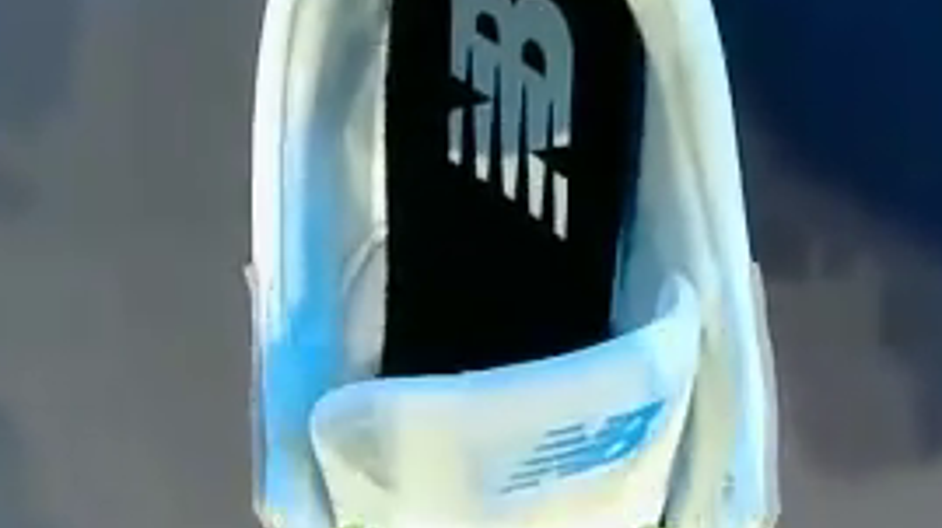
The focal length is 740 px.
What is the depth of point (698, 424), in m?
0.12
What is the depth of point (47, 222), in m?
0.23
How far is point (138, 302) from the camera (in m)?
0.23
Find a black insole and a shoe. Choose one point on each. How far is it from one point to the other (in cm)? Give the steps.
Black insole: pixel (516, 50), depth ≈ 16.0 cm
Shoe: pixel (506, 288), depth ≈ 17.6 cm
Difference across the image ≈ 5.3 cm
Depth difference = 17.6 - 16.0 = 1.6 cm
Straight-line distance = √(difference across the image² + depth difference²) = √(5.3² + 1.6²) = 5.5 cm
